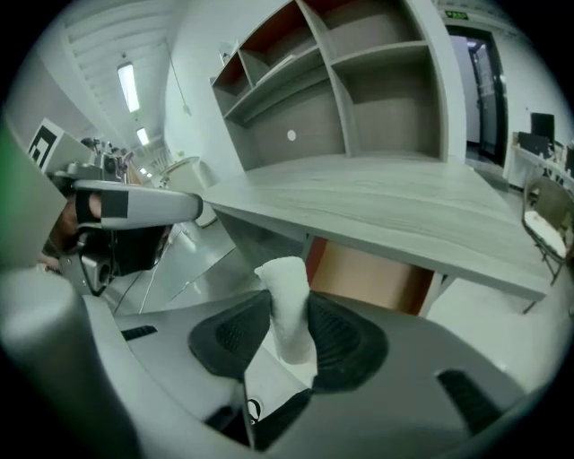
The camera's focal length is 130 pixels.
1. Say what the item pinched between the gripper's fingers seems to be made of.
It seems to be made of soft white cloth or paper.
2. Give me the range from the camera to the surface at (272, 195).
23.7 cm
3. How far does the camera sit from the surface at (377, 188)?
15.4 cm
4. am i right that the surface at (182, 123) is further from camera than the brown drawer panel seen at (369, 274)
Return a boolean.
true
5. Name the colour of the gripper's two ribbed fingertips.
Black
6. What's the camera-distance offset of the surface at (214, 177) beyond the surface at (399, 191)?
129.1 cm
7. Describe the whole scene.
A gripper with a white item between its fingers is in front of a pale desk with an open drawer and empty shelves above it. Another gripper-like device, with a hand near it, is on the left. The room is white with strip lights on the ceiling, and there is a dark doorway and a chair on the right.
